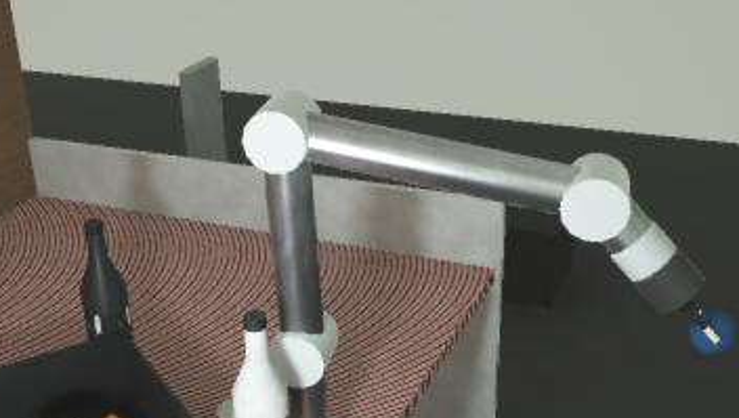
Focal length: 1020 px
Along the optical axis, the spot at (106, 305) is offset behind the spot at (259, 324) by 0.31 m.
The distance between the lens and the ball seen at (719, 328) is 1.30 m.
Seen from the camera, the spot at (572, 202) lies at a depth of 1.28 m.
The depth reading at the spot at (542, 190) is 1.29 m.
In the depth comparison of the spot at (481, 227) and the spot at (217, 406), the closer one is the spot at (217, 406).
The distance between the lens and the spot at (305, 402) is 1.47 m.
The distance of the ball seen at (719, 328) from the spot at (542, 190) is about 0.28 m.
